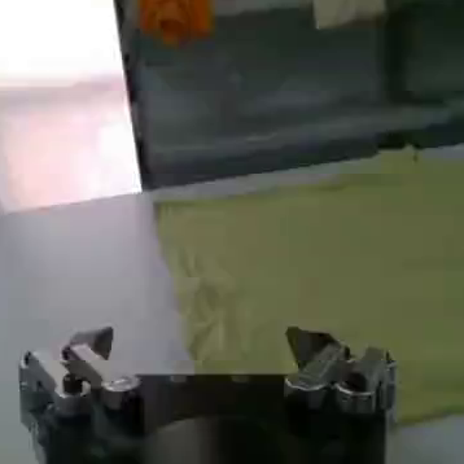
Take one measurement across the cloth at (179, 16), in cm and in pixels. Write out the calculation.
Physical size ≈ 18.0 cm
Opposite edges: (140, 16), (213, 16)
Size in the image = 213 - 140 = 73 px
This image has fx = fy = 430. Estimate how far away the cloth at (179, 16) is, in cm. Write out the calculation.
Distance = focal length × physical size / size in the image = 430 × 18.0 / 73 = 106.0 cm
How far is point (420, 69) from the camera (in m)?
1.507
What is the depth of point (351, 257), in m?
0.405
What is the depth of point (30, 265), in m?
0.482
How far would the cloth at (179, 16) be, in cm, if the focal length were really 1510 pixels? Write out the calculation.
Distance = focal length × physical size / size in the image = 1510 × 18.0 / 73 = 372.3 cm
